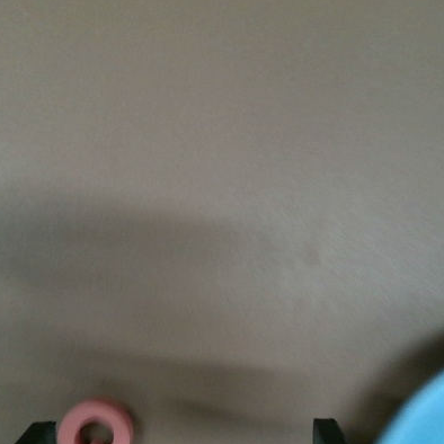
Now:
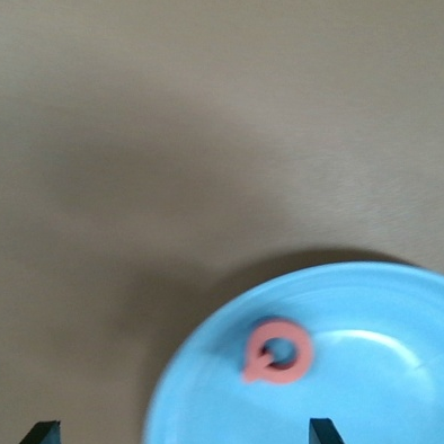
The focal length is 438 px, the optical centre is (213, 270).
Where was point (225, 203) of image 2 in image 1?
[361, 299]
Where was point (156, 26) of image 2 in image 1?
[256, 141]
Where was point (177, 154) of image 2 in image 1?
[301, 260]
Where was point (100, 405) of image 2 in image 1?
out of view
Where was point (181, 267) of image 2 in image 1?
[328, 375]
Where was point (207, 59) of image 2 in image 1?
[314, 162]
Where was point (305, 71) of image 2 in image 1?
[412, 155]
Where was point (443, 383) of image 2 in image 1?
out of view
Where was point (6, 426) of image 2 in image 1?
out of view
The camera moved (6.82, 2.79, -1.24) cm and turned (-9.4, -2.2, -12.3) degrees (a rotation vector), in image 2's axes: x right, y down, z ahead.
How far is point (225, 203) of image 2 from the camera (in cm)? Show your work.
In image 1: (361, 299)
Lens distortion: small
Without the rotation = (361, 299) rotated by (9.4, 2.2, 12.3) degrees = (377, 261)
Shift in x = 377 - 225 = 152 px
Pixels from centre = 377 - 213 = 164 px
Depth = (focal length * move right - pixels from centre * move ahead) / shift = (438 * 6.82 - 164 * (-1.24)) / 152 = (2987.16 - (-203.36)) / 152 = 3190.52 / 152 = 21.0 cm
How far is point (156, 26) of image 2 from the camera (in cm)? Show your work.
In image 1: (256, 141)
Lens distortion: small
Without the rotation = (256, 141) rotated by (9.4, 2.2, 12.3) degrees = (313, 73)
Shift in x = 313 - 156 = 157 px
Pixels from centre = 313 - 213 = 100 px
Depth = (focal length * move right - pixels from centre * move ahead) / shift = (438 * 6.82 - 100 * (-1.24)) / 157 = (2987.16 - (-124)) / 157 = 3111.16 / 157 = 19.8 cm
